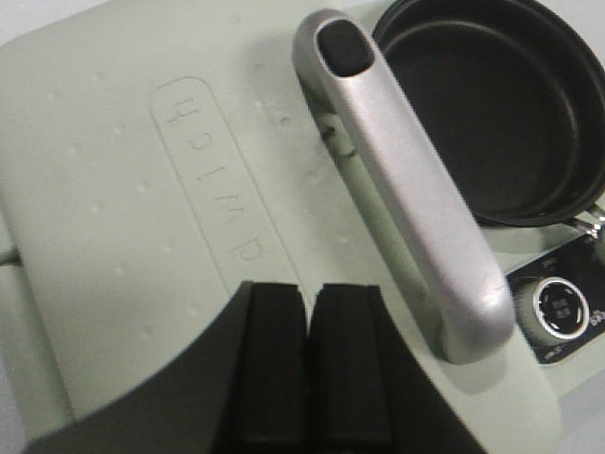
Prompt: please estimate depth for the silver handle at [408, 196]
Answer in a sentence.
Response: I'd say 18.9 cm.

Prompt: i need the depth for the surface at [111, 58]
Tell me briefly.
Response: Around 22.8 cm.

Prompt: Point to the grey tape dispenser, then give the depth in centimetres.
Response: I don't see any grey tape dispenser in this image.

